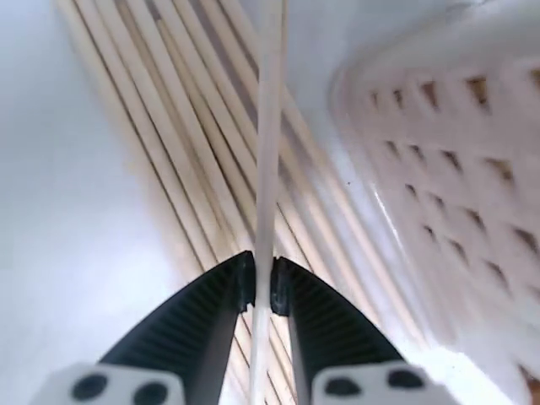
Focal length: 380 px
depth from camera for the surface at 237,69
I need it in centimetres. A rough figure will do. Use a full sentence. Seen from the camera, the surface at 237,69 lies at a depth of 14 centimetres.
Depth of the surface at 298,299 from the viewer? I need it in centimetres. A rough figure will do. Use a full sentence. The distance from the camera to the surface at 298,299 is 11 centimetres.
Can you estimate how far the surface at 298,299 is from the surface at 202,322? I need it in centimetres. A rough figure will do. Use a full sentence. The surface at 202,322 and the surface at 298,299 are 3 centimetres apart.
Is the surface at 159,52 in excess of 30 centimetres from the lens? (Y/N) N
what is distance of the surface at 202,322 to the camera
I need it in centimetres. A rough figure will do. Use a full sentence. The surface at 202,322 appears at a camera distance of 10 centimetres.
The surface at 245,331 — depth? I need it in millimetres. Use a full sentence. The surface at 245,331 lies at roughly 159 millimetres from the camera.
